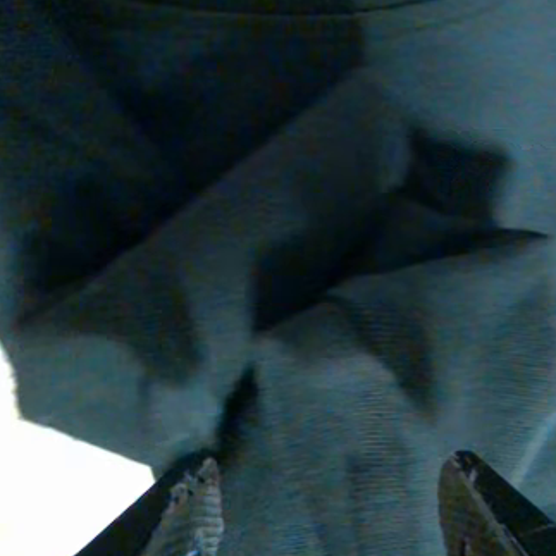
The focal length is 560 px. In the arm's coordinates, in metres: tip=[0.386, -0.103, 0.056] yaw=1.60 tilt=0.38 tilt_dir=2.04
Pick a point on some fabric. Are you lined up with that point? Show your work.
Fabric: at (374, 224)
Going straight down, the gripper lands at: (299, 432)
Error right in the image ≈ 0.025 m
Error up in the image ≈ 0.035 m
Image right, in the arm's axes = (cos(yaw), sin(yaw)) = (cos(1.60), sin(1.60)) = (-0.029, 1.000)
Image up, in the arm's axes = (-sin(yaw), cos(yaw)) = (-1.000, -0.029)
Move = error right × image right + error up × image up = 0.025 × (-0.029, 1.000) + 0.035 × (-1.000, -0.029) = (-0.036, 0.024) m
New position = tip + move = (0.386, -0.103) + (-0.036, 0.024) = (0.350, -0.079) m
Distance to move = √((-0.036)² + 0.024²) = 0.043 m
Lined up (within 0.02 m)? 0.043 ≥ 0.02, so no
